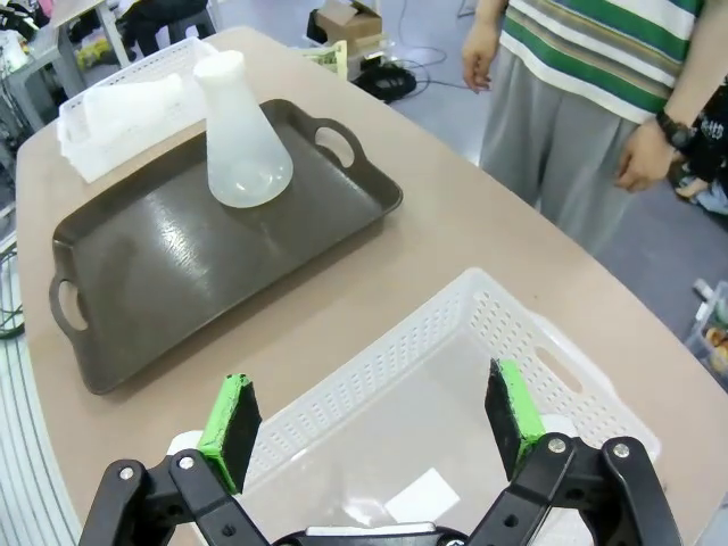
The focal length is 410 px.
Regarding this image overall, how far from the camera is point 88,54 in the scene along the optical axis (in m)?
2.60

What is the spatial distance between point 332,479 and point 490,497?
0.13m

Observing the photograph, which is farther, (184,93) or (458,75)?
(458,75)

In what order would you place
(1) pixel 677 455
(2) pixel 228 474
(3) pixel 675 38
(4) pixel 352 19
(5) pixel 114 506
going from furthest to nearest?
(4) pixel 352 19 → (3) pixel 675 38 → (1) pixel 677 455 → (2) pixel 228 474 → (5) pixel 114 506

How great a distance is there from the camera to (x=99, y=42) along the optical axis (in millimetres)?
2682

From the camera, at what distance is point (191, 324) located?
1.268ft

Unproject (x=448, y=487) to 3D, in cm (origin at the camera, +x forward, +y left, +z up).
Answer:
(29.8, -6.8, -16.5)

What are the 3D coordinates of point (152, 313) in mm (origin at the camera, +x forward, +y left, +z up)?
(395, 223, -33)

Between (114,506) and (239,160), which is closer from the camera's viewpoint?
(114,506)

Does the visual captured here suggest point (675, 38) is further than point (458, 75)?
No

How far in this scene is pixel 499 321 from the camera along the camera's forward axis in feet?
1.06

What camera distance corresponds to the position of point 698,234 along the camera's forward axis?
5.109 feet

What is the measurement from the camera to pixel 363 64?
6.955ft

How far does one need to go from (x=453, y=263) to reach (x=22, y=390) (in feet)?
2.26

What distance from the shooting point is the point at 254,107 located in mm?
392

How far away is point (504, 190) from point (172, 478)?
1.544ft

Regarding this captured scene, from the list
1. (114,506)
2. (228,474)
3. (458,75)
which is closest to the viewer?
(114,506)

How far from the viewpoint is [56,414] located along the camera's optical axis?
0.34 metres

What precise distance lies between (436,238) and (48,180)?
0.65 metres

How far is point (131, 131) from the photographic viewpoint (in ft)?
1.69

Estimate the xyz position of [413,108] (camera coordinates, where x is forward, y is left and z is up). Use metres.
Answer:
(2.036, -0.260, 0.915)

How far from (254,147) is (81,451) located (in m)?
0.37

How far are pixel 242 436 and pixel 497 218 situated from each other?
398mm
